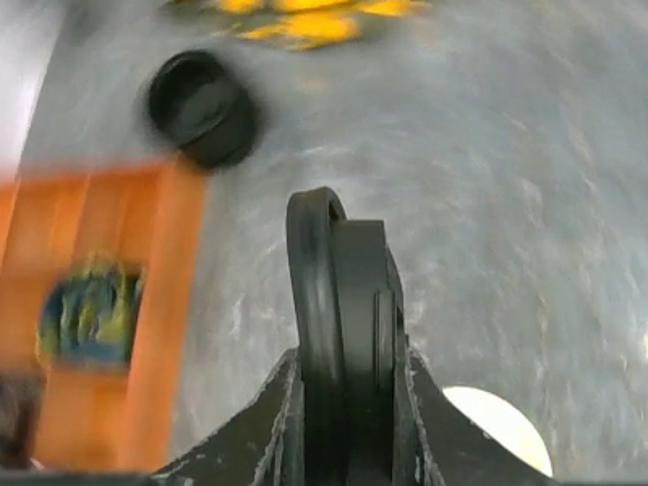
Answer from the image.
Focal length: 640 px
Seen from the camera, the point at 125,428 lies further off than the round black lid at pixel 339,264 by about 33 centimeters.
The point at 255,281 has a depth from the camera of 51 centimeters.
Comparing the point at 584,383 with the point at 18,315, the nearer to the camera is the point at 584,383.
Relative to the camera, the point at 276,73 sits at a depth of 56 centimeters.
